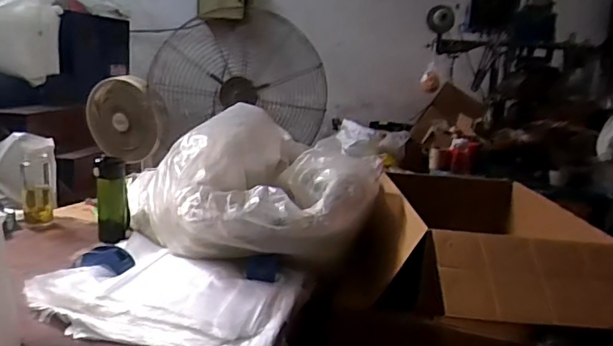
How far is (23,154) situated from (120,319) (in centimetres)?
168.1

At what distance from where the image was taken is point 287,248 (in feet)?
3.930

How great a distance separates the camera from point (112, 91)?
2175 mm

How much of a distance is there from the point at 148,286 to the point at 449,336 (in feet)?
2.207

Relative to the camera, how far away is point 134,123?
2174 mm

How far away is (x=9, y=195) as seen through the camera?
2248mm

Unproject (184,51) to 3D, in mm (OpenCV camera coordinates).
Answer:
(-485, -482, 2158)

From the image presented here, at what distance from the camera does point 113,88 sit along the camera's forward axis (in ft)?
7.121

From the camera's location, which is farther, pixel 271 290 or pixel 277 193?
pixel 277 193

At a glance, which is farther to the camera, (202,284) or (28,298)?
(202,284)

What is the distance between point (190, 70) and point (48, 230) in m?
0.986

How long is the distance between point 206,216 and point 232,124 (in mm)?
408

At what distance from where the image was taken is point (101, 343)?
0.897 metres

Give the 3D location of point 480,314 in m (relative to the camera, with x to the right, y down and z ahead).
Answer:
(0.377, 0.305, 1.175)

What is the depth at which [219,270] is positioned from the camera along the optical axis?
116.4 centimetres

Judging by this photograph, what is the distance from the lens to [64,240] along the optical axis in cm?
135.1

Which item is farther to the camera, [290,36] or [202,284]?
[290,36]

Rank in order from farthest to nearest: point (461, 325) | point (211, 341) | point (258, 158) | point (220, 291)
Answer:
point (258, 158), point (461, 325), point (220, 291), point (211, 341)

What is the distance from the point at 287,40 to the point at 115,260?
3.902 ft

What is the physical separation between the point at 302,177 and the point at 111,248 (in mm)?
504

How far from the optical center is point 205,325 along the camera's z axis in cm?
94.9

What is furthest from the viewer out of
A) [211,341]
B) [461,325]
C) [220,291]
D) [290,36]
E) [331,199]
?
[290,36]

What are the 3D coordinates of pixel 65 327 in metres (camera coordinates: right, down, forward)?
(-0.413, 0.264, 0.928)
